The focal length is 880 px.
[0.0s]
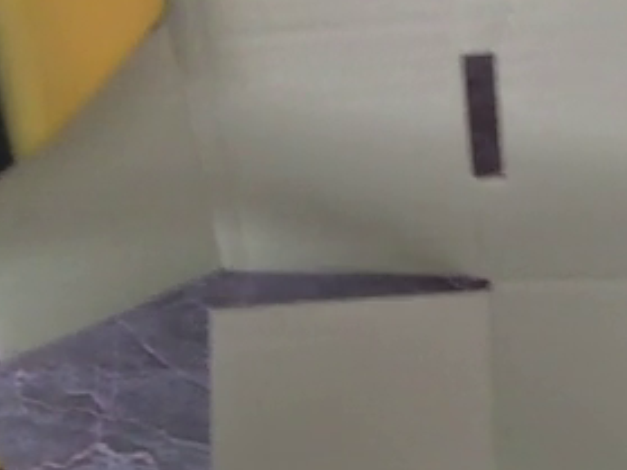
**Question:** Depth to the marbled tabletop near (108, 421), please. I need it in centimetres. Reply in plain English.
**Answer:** Roughly 17.3 cm.

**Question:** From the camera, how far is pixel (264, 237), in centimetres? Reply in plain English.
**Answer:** Close to 15.5 cm.

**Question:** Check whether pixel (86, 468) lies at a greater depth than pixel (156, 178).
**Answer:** Yes.

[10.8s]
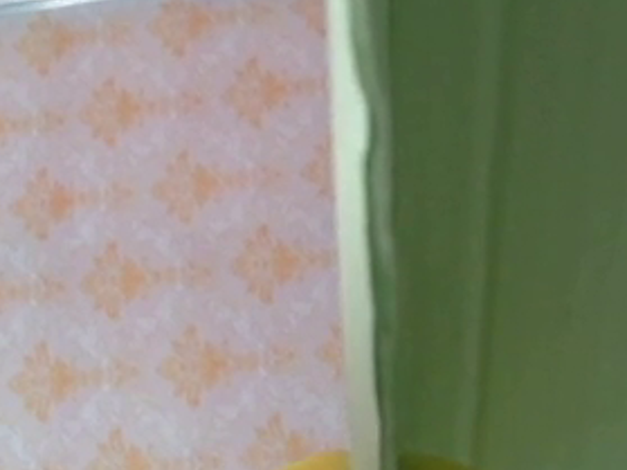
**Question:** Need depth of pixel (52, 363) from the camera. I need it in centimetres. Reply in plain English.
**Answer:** I'd estimate 71.1 cm.

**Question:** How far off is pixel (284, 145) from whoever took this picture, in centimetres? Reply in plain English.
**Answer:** Estimated at 70.4 cm.

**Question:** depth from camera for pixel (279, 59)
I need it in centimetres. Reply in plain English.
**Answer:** Roughly 71.8 cm from the viewpoint.

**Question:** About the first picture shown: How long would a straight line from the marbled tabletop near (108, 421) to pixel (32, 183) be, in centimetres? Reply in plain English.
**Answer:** I get 6.5 cm.

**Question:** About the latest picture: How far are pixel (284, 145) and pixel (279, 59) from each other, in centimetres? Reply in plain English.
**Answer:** Roughly 7.3 cm in a straight line.

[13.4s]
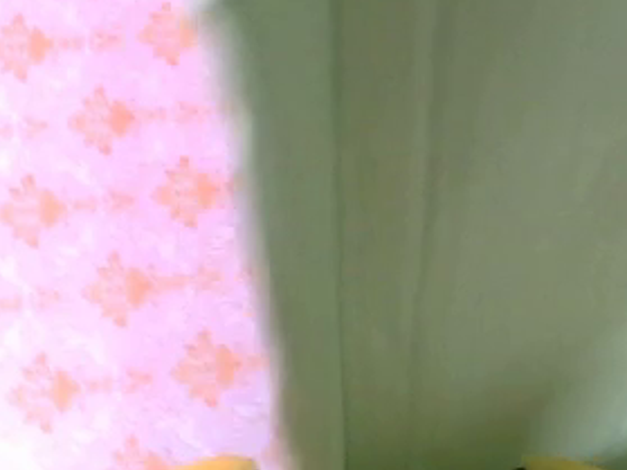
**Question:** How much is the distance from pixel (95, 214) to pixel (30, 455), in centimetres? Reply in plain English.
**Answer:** Roughly 18.7 cm.

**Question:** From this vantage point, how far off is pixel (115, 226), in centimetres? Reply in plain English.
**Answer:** It's 72.1 cm away.

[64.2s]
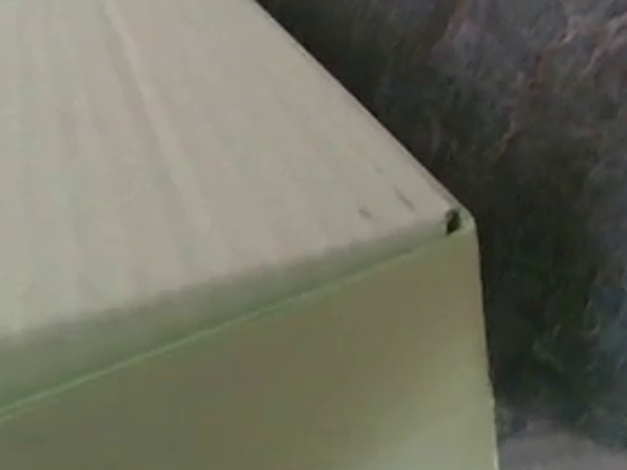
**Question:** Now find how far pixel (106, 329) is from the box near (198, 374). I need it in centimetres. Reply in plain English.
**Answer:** They're about 0.8 cm apart.

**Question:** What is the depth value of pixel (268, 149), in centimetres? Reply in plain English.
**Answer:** Looks like 8.6 cm.

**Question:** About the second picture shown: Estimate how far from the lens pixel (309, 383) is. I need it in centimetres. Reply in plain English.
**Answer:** Close to 66.6 cm.

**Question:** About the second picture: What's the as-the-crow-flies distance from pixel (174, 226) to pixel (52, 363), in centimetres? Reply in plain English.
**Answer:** I'd say 14.1 cm.

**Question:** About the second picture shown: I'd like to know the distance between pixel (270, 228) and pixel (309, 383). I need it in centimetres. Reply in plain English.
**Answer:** roughly 12.3 cm

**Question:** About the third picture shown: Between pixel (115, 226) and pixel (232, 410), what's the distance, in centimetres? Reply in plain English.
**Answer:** Roughly 17.4 cm.

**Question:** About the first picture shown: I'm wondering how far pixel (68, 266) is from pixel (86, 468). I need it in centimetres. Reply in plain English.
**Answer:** Around 5.5 cm, point to point.

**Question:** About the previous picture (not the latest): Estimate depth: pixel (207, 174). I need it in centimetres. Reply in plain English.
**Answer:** 73.1 cm or so.

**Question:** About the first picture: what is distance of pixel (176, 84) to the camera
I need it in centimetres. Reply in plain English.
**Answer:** I'd estimate 13.8 cm.

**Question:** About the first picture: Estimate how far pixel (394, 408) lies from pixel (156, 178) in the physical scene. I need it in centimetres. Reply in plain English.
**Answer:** About 5.3 cm apart.

